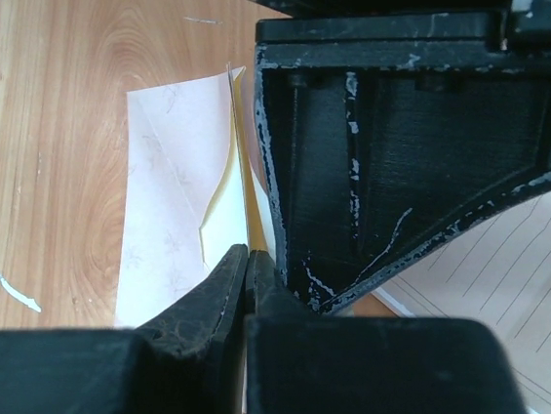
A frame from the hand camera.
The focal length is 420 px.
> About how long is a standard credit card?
About 8.6 centimetres
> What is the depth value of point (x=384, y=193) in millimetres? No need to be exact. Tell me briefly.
The camera's distance to point (x=384, y=193) comes out to 102mm.
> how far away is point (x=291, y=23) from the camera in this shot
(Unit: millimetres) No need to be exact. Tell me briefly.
The distance from the camera to point (x=291, y=23) is 87mm.
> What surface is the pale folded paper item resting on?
A wood-grain surface
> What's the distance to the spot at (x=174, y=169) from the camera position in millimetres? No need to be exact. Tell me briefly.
The spot at (x=174, y=169) is at a depth of 244mm.
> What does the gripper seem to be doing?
It seems to be gripping or opening the edge of a folded paper item.
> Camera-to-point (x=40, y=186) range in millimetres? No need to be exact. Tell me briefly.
In this image, the depth of point (x=40, y=186) is roughly 245mm.
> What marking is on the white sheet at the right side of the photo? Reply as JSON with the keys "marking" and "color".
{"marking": "parallel lines", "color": "dark"}
